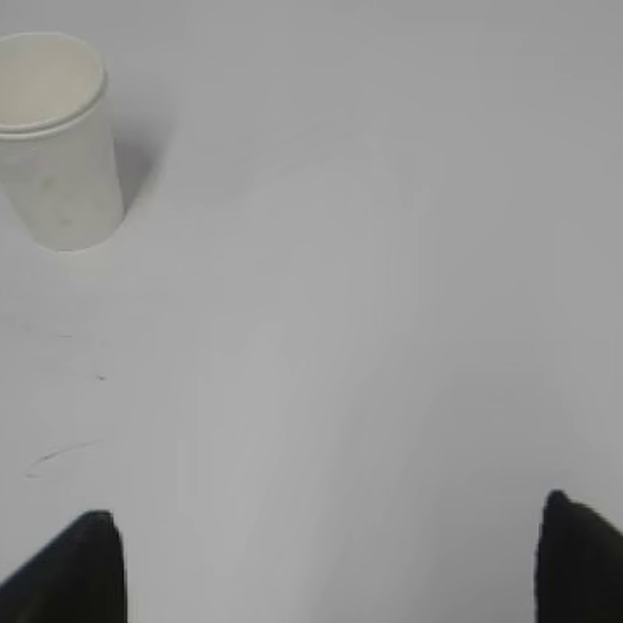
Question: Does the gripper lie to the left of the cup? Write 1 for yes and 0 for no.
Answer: 0

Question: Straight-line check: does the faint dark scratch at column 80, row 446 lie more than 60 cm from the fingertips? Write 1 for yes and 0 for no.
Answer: 0

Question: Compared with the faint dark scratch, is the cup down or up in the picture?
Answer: up

